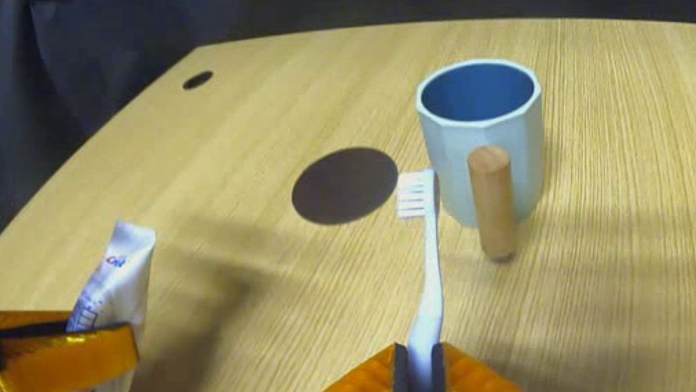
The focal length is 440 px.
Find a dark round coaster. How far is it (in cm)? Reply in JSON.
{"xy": [344, 186], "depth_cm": 37.8}
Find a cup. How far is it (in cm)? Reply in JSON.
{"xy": [479, 96], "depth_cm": 30.1}
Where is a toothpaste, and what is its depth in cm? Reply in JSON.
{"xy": [124, 306], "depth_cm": 18.9}
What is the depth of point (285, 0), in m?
0.64
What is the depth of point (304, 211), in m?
0.36
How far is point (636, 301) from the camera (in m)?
0.23
